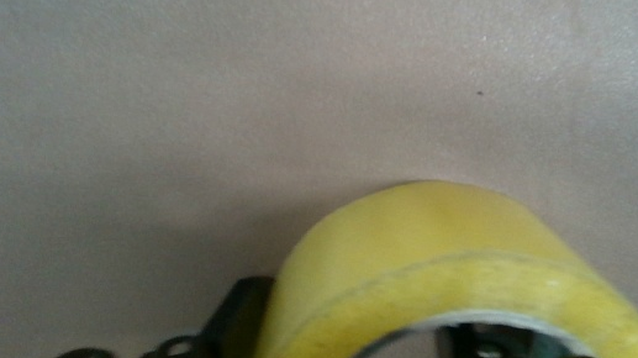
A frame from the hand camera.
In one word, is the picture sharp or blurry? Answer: Blurry
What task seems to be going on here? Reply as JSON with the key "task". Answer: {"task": "reaching for or handling a ring-shaped object that looks like a roll of tape"}
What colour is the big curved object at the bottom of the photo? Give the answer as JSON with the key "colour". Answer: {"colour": "yellow"}
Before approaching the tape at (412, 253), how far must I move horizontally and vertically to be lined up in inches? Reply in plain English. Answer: Just 0.7 inches right and 1.6 inches up.
